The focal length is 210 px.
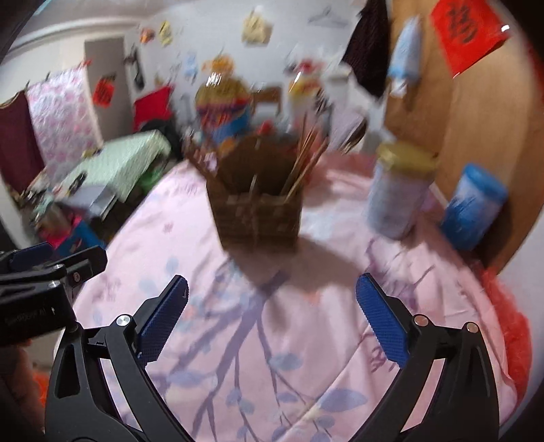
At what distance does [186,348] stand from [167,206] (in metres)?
0.360

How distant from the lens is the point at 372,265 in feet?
1.135

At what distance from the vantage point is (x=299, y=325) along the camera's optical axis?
27.3cm

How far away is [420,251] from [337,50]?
238.2 cm

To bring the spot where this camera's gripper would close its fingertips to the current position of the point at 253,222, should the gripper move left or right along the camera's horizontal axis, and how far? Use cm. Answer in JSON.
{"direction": "left", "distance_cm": 3.1}

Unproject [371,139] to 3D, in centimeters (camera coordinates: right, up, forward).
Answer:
(71.0, 56.1, 130.4)

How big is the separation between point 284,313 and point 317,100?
503 millimetres

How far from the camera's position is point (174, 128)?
2.167 m

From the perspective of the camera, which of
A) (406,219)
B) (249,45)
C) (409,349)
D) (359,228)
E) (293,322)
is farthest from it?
(249,45)

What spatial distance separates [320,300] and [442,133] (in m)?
0.687

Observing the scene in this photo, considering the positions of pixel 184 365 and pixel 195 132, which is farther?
pixel 195 132

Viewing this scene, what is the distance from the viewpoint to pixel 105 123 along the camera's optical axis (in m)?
1.841

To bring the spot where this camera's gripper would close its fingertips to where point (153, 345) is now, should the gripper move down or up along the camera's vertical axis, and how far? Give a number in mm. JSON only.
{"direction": "down", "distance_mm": 21}

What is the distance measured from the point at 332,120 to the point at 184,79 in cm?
221.8

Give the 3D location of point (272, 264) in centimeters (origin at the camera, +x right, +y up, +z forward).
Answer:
(-0.1, -8.2, 35.8)

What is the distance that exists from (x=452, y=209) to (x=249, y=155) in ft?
1.481

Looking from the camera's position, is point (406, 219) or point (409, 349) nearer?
point (409, 349)

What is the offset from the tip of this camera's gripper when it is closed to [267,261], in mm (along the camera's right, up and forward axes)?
(-11, -41, 233)

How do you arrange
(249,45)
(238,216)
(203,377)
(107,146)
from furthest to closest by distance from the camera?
(249,45) > (107,146) > (238,216) > (203,377)

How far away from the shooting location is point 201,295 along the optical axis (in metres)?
0.311

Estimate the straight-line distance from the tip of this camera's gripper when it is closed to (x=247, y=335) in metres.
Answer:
0.191

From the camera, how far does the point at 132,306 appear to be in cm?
28.2

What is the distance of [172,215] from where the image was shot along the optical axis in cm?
46.2

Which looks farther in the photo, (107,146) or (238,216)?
(107,146)

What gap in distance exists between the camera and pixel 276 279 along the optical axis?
13.15 inches

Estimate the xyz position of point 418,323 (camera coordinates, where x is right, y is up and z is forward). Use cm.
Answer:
(6.1, -4.4, 6.3)

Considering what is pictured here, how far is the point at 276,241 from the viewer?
356 millimetres
